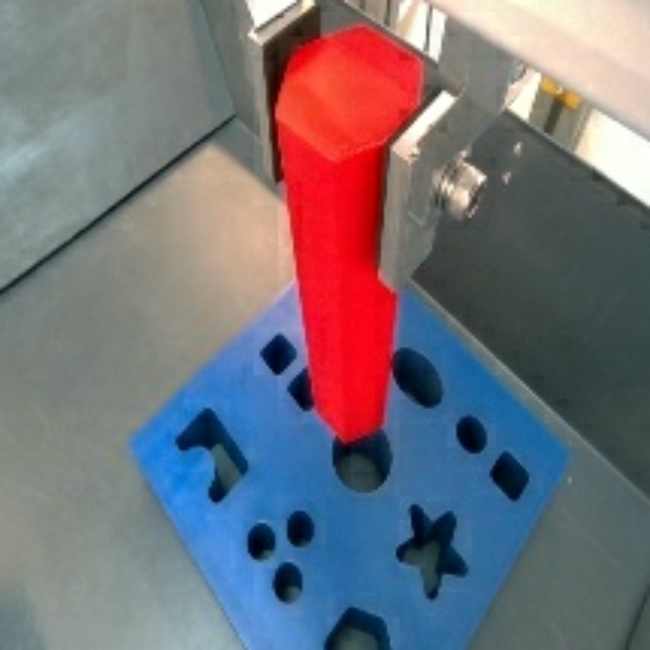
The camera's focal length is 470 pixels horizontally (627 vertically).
The spot at pixel (367,300) closer than 300 mm to the lens?
yes
Is the spot at pixel (358,89) further back in the scene than the spot at pixel (597,240)?
no
Work out how far the spot at pixel (204,252) is from the camera's viewpoint.
486 mm
